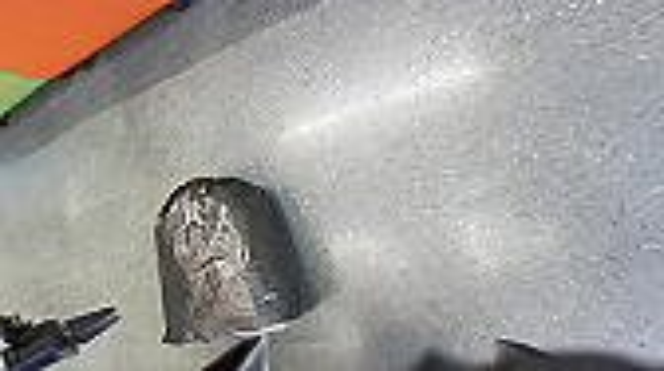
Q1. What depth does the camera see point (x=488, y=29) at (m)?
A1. 0.619 meters from the camera.

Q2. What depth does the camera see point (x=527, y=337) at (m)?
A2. 0.583 meters from the camera.

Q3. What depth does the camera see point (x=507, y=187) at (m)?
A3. 0.602 meters from the camera.

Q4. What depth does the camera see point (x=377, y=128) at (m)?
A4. 0.704 meters from the camera.

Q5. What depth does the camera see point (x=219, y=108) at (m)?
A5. 0.907 meters from the camera.

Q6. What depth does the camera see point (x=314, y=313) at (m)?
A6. 0.767 meters from the camera.

